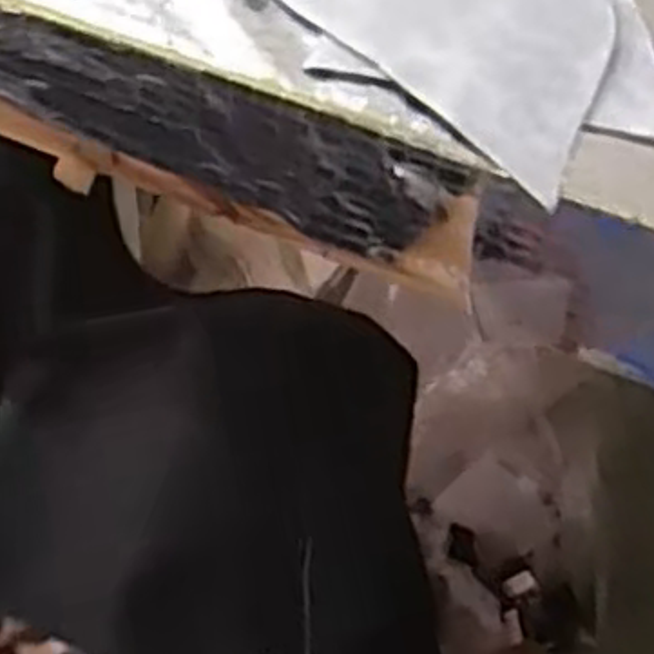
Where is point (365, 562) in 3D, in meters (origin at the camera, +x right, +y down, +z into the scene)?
(0.015, 0.096, 0.500)

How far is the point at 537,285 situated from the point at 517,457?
28.89 inches

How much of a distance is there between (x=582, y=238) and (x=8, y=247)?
25.4cm

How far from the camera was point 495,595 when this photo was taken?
1.061 metres

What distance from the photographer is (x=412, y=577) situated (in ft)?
1.656

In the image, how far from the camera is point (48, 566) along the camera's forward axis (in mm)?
470

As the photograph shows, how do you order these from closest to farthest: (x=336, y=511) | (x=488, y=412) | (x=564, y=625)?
(x=336, y=511) → (x=488, y=412) → (x=564, y=625)

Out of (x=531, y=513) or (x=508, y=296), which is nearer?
(x=508, y=296)

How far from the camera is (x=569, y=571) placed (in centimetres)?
106.7

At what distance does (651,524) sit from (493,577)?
0.254 meters

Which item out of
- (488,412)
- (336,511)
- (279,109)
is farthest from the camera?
(488,412)

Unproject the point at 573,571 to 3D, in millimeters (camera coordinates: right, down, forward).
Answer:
(210, 208, 1068)

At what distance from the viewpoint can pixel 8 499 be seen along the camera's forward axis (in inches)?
18.25

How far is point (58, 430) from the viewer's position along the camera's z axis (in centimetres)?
46.9

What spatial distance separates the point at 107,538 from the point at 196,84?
195 millimetres

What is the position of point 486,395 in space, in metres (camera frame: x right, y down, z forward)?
(0.113, 0.048, 0.863)

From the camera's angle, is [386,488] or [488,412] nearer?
[386,488]

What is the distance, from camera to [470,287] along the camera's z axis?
40.9cm

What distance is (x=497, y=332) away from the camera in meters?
0.411

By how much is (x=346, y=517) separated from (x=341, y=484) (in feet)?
0.044

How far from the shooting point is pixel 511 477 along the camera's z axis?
1.100 metres

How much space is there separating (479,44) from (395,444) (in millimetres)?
188

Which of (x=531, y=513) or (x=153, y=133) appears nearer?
(x=153, y=133)
